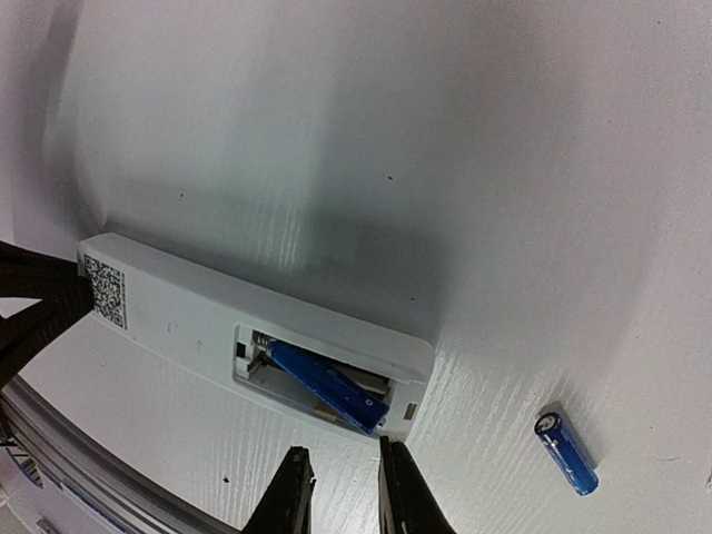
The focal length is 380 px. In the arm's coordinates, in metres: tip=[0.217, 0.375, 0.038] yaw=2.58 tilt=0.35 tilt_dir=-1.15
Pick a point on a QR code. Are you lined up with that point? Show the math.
QR code: pixel (107, 280)
Spot straight below the gripper: (360, 430)
Gap right in the picture ≈ -0.100 m
Gap up in the picture ≈ 0.037 m
Picture right, in the arm's axes = (cos(yaw), sin(yaw)) = (cos(2.58), sin(2.58)) = (-0.846, 0.533)
Picture up, in the arm's axes = (-sin(yaw), cos(yaw)) = (-0.533, -0.846)
Move = gap right × picture right + gap up × picture up = -0.100 × (-0.846, 0.533) + 0.037 × (-0.533, -0.846) = (0.065, -0.085) m
New position = tip + move = (0.217, 0.375) + (0.065, -0.085) = (0.282, 0.290) m
Length of the move = √(0.065² + (-0.085)²) = 0.107 m
Lined up (within 0.02 m)? 0.107 ≥ 0.02, so no
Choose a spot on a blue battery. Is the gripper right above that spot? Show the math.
Blue battery: pixel (557, 438)
Spot straight below the gripper: (360, 430)
Gap right in the picture ≈ 0.065 m
Gap up in the picture ≈ -0.010 m
Picture right, in the arm's axes = (cos(yaw), sin(yaw)) = (cos(2.58), sin(2.58)) = (-0.846, 0.533)
Picture up, in the arm's axes = (-sin(yaw), cos(yaw)) = (-0.533, -0.846)
Move = gap right × picture right + gap up × picture up = 0.065 × (-0.846, 0.533) + (-0.010) × (-0.533, -0.846) = (-0.050, 0.043) m
New position = tip + move = (0.217, 0.375) + (-0.050, 0.043) = (0.167, 0.418) m
Length of the move = √((-0.050)² + 0.043²) = 0.066 m
Lined up (within 0.02 m)? 0.066 ≥ 0.02, so no
